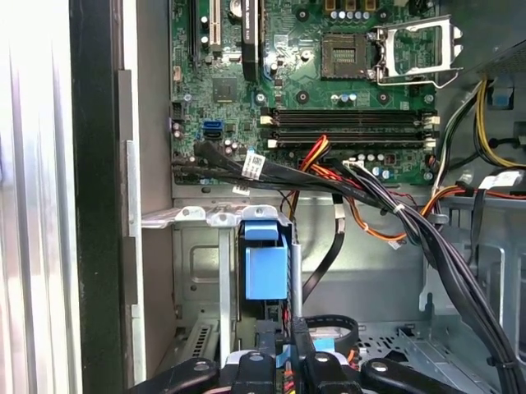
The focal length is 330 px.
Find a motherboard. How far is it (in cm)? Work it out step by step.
Pixel: (274, 74)
Endpoints: (172, 92), (434, 92)
Apparent size = 434 − 172 = 262 px
True size ≈ 24.2 cm
Distance from the camera = focal length × true size / apparent size = 330 × 24.2 / 262 = 30.5 cm
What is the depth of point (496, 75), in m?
0.28
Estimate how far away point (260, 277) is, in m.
0.16
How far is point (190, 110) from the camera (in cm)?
29.6
